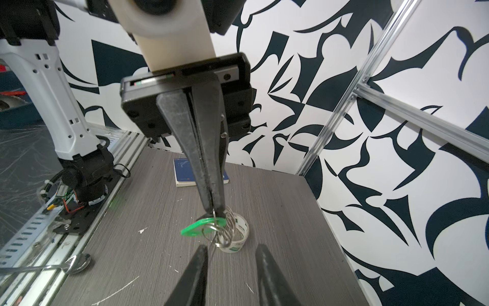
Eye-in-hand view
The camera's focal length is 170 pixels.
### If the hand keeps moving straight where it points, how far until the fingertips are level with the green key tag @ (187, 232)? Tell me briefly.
That'd be 1.1 inches.

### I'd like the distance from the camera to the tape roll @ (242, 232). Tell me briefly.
Close to 19.4 inches.

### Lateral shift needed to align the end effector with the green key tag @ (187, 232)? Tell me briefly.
Just about 1.3 inches left.

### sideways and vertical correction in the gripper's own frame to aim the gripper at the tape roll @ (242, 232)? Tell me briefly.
You'd move 1.1 inches right and 12.6 inches down.

